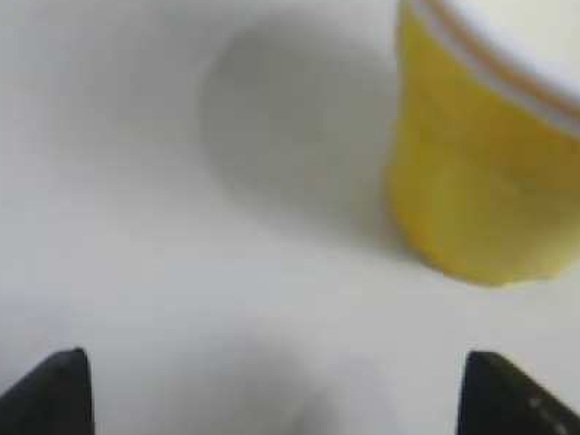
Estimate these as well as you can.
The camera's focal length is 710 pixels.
Query: is the camera less than 66 mm away from pixel (146, 410)
Yes or no?
Result: No
Query: Estimate the distance from the camera to pixel (263, 284). Reply in plain English.
Result: The distance from the camera to pixel (263, 284) comes out to 155 mm.
Query: Check whether the distance from the camera to pixel (276, 392) is below 300 mm. Yes or no?
Result: Yes
